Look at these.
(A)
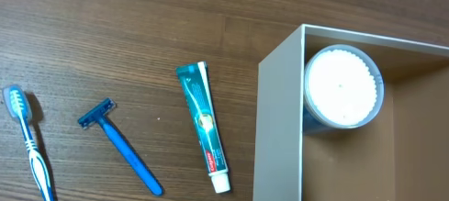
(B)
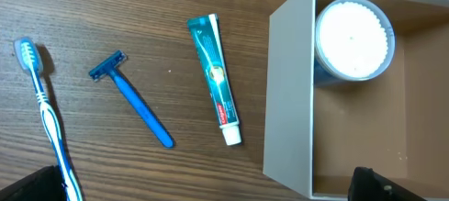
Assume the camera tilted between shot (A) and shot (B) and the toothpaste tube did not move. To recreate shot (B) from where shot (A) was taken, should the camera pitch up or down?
Down.

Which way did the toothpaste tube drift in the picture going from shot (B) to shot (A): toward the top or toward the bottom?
Toward the bottom.

